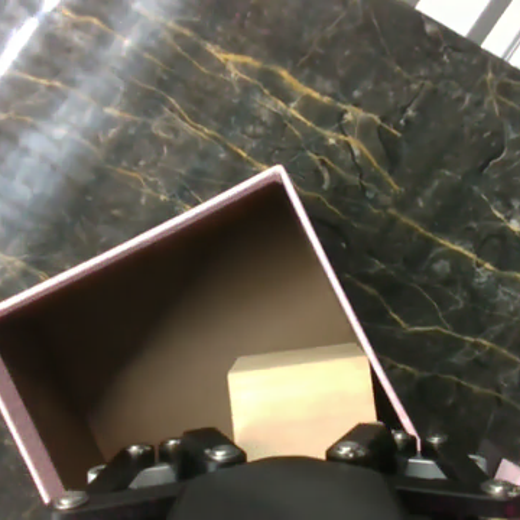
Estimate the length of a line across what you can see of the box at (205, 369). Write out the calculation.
Actual span: about 16.1 cm
Edge pixels: (25, 458), (346, 300)
Span in the image = sqrt((346 - 25)^2 + (458 - 300)^2) = 358 px
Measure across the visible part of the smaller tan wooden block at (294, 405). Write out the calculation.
Actual span: about 5.9 cm
Edge pixels: (231, 413), (371, 396)
Span in the image = sqrt((371 - 231)^2 + (413 - 396)^2) = 141 px
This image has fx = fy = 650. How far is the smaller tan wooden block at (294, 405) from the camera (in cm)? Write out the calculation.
Depth = focal length * actual span / span in the image = 650 * 5.9 / 141 = 27.2 cm
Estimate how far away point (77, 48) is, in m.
0.34
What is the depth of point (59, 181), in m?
0.34
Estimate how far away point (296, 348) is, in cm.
32.9
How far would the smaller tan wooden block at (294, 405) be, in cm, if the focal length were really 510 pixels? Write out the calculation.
Depth = focal length * actual span / span in the image = 510 * 5.9 / 141 = 21.3 cm
